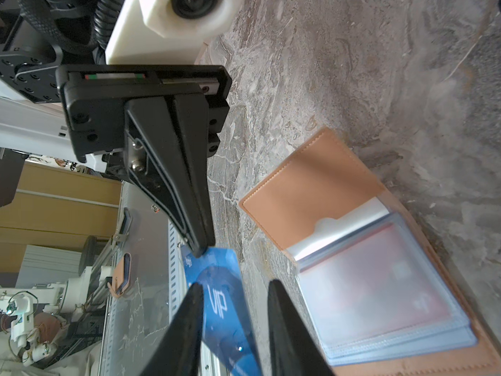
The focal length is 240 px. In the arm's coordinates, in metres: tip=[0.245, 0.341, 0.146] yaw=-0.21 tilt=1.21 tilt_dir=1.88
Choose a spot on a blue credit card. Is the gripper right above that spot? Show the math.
Blue credit card: at (214, 269)
Going straight down, the gripper lands at: (240, 294)
Gap right in the image ~ -0.015 m
Gap up in the image ~ 0.009 m
Image right, in the arm's axes = (cos(yaw), sin(yaw)) = (cos(-0.21), sin(-0.21)) = (0.978, -0.208)
Image up, in the arm's axes = (-sin(yaw), cos(yaw)) = (0.208, 0.978)
Move = gap right * image right + gap up * image up = -0.015 * (0.978, -0.208) + 0.009 * (0.208, 0.978) = (-0.013, 0.012) m
New position = tip + move = (0.245, 0.341) + (-0.013, 0.012) = (0.232, 0.353) m
Length of the move = sqrt((-0.013)**2 + 0.012**2) = 0.018 m
Lined up (within 0.02 m)? 0.018 < 0.02, so yes
